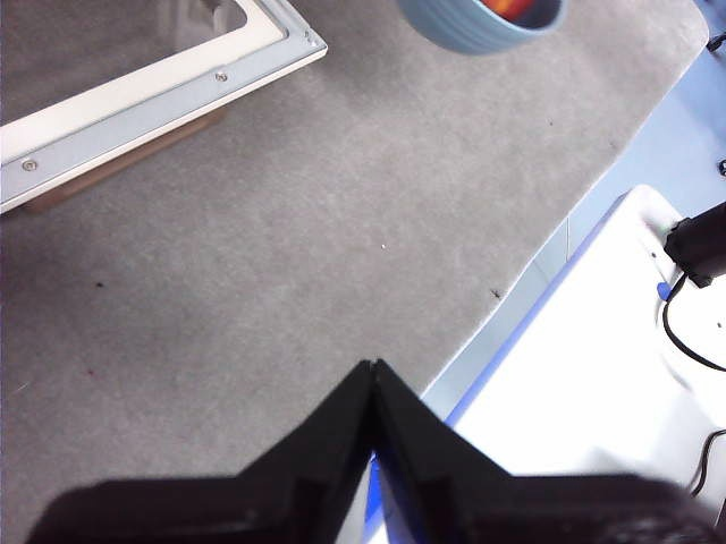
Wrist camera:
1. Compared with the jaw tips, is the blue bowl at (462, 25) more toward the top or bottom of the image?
Top
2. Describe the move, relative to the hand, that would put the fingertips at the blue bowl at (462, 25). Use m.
Right by 0.050 m, then up by 0.100 m, then forward by 0.219 m
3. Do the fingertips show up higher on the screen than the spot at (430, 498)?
Yes
